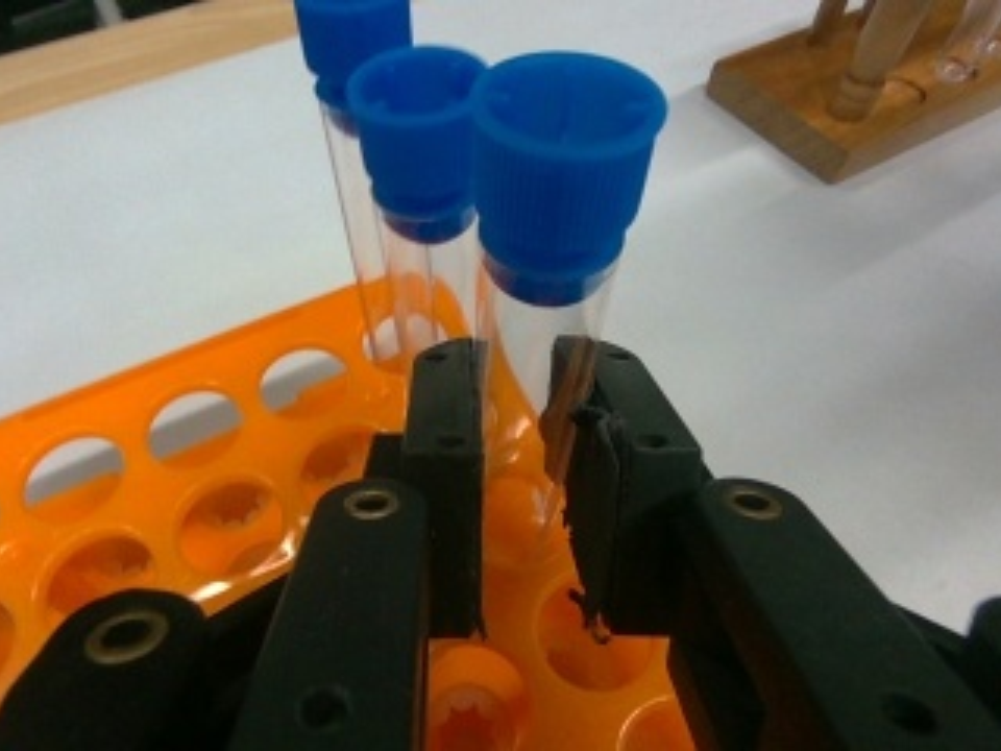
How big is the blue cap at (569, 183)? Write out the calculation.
Physical span: about 2.0 cm
Edge pixels: (569, 54), (569, 301)
Apparent span = 301 - 54 = 247 px
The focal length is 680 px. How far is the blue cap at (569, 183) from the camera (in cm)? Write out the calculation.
Depth = focal length * physical span / apparent span = 680 * 2.0 / 247 = 5.5 cm
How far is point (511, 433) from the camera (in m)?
0.08
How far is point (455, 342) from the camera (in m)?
0.09
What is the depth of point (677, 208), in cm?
23.8
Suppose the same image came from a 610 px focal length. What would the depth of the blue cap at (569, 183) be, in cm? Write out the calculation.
Depth = focal length * physical span / apparent span = 610 * 2.0 / 247 = 4.9 cm
